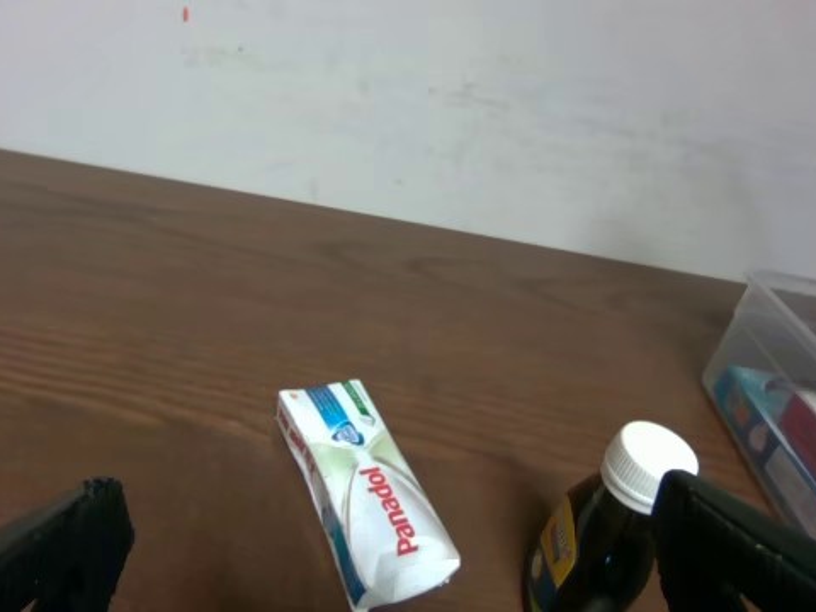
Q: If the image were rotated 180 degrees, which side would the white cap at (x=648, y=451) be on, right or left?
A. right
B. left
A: B
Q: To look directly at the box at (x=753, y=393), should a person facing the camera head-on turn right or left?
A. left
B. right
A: A
